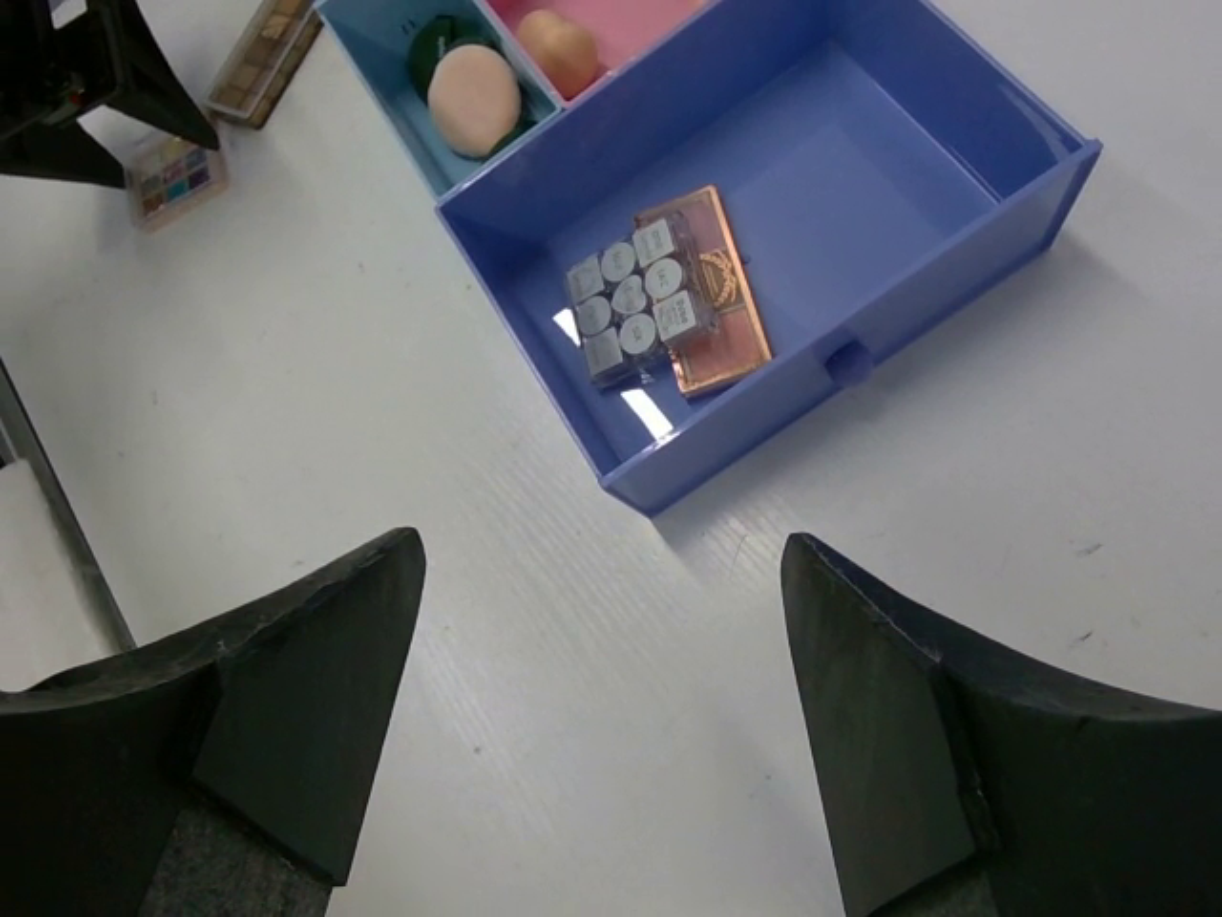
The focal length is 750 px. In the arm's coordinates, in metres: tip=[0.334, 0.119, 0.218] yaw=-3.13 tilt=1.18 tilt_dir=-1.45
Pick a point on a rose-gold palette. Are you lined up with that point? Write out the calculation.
Rose-gold palette: at (715, 362)
Going straight down, the gripper lands at: (733, 624)
Gap right in the image ≈ -0.003 m
Gap up in the image ≈ 0.122 m
Image right, in the arm's axes = (cos(yaw), sin(yaw)) = (cos(-3.13), sin(-3.13)) = (-1.000, -0.012)
Image up, in the arm's axes = (-sin(yaw), cos(yaw)) = (0.012, -1.000)
Move = gap right · image right + gap up · image up = -0.003 · (-1.000, -0.012) + 0.122 · (0.012, -1.000) = (0.004, -0.122) m
Target = tip + move = (0.334, 0.119) + (0.004, -0.122) = (0.338, -0.003) m
Length of the move = √(0.004² + (-0.122)²) = 0.122 m
Lined up (within 0.02 m)? 0.122 ≥ 0.02, so no
